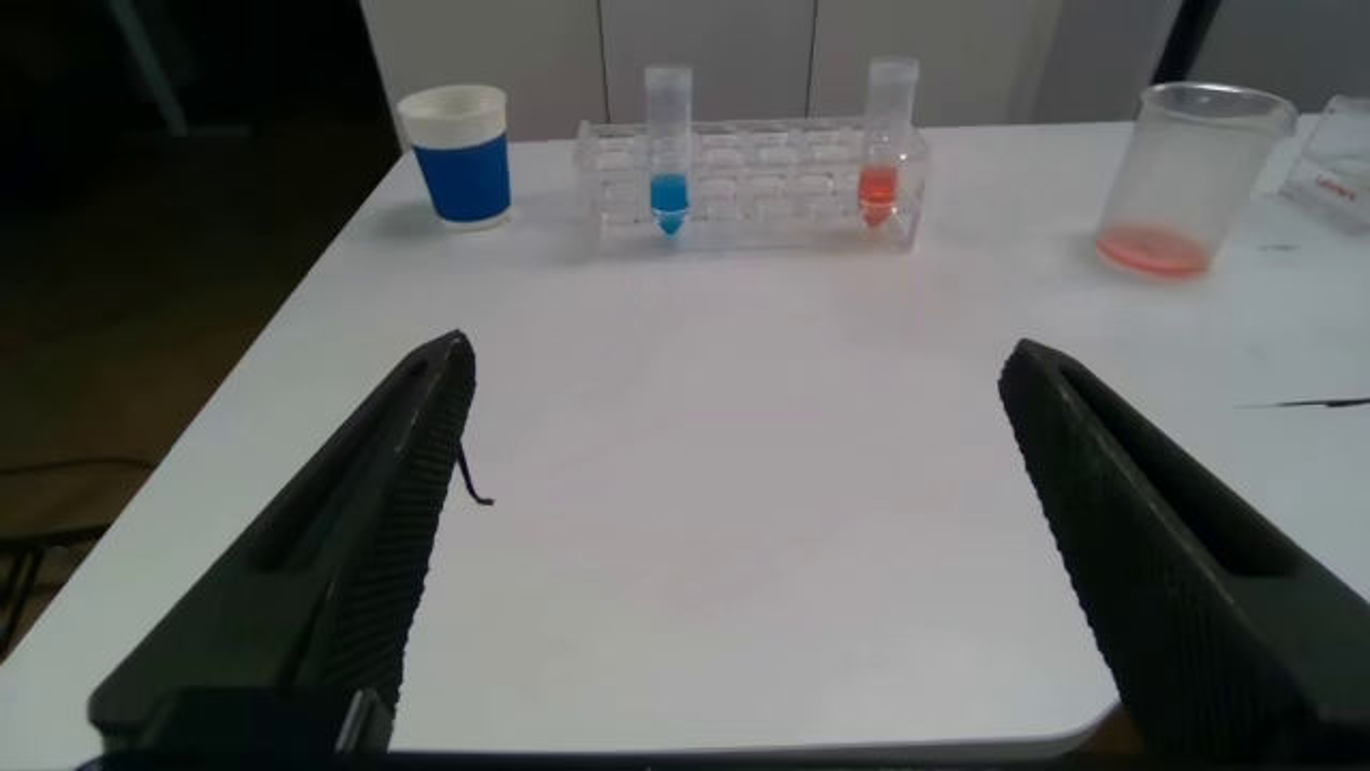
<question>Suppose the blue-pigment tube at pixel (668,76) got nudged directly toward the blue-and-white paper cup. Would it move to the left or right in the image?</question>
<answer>left</answer>
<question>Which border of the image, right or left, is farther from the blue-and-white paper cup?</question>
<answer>right</answer>
